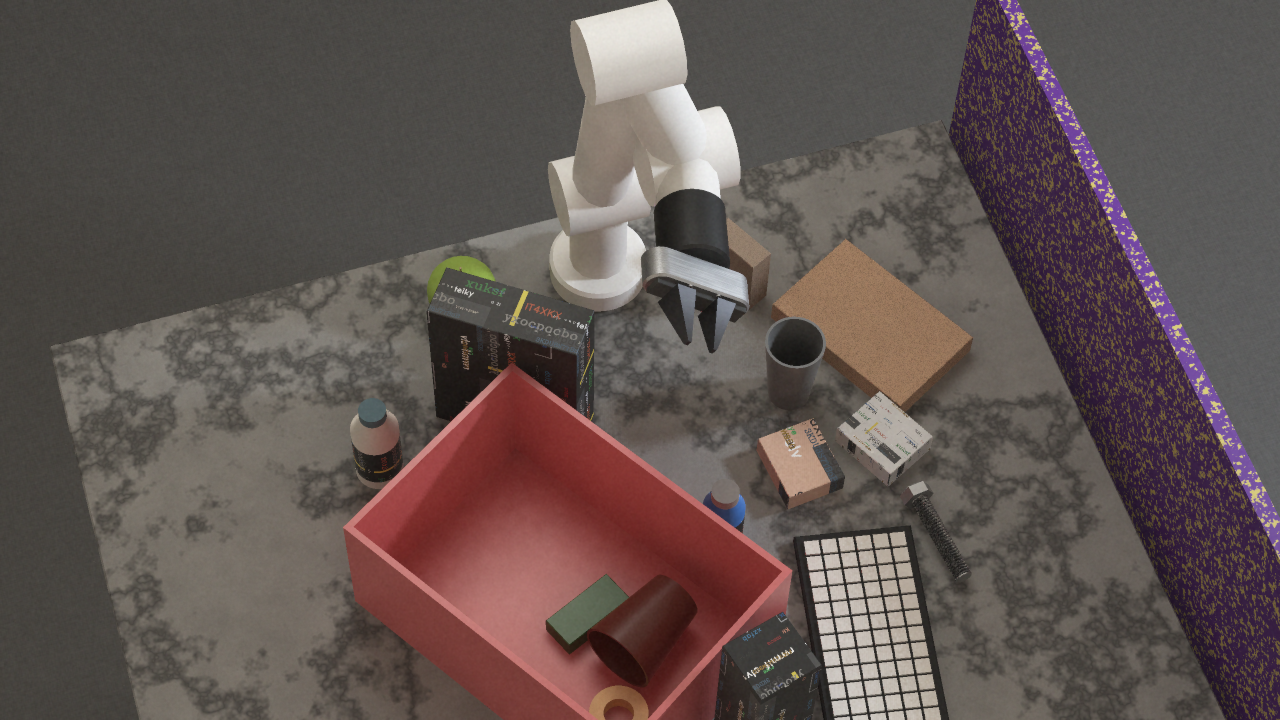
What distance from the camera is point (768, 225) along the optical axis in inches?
120.48

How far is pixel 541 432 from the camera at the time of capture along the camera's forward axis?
9.221ft

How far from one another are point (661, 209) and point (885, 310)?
1.415 feet

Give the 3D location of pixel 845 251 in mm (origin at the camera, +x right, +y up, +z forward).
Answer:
(238, 126, 3007)

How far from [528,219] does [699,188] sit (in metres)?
1.319

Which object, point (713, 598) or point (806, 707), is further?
point (713, 598)

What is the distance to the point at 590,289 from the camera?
9.732 feet

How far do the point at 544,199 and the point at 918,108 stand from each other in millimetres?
610

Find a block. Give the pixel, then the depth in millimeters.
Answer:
(584,613), 2761 millimeters

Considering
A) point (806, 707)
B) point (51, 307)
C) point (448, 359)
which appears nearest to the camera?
point (806, 707)

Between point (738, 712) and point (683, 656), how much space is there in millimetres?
163

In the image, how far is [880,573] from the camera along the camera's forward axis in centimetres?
280.5

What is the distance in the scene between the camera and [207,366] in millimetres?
2943

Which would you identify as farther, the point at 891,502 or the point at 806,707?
the point at 891,502

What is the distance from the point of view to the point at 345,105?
4041mm

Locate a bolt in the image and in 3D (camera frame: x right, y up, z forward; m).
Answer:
(935,528), at (0.322, -0.184, 2.828)

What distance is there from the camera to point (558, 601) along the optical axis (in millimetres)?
2795

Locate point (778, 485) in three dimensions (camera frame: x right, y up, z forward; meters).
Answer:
(0.153, -0.139, 2.863)

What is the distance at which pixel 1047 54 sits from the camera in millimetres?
4122
